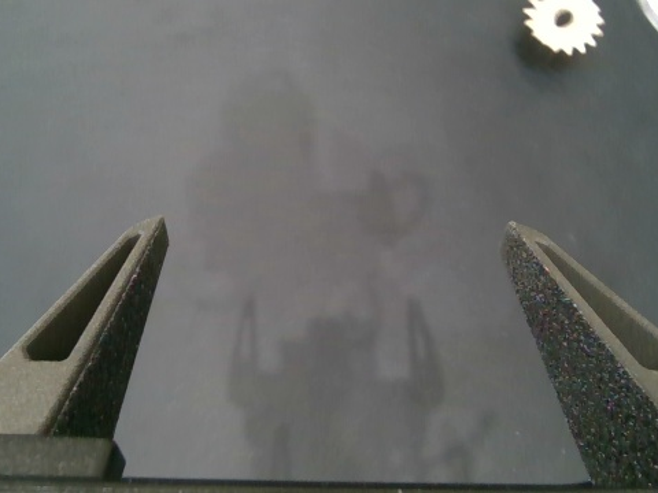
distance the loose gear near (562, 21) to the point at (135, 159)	11.5 inches.
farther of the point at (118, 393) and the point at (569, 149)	The point at (569, 149).
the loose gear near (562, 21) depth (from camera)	11.4 inches.
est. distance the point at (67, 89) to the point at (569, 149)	13.6 inches.
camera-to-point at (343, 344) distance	11.2 inches.
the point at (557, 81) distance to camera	12.1 inches.
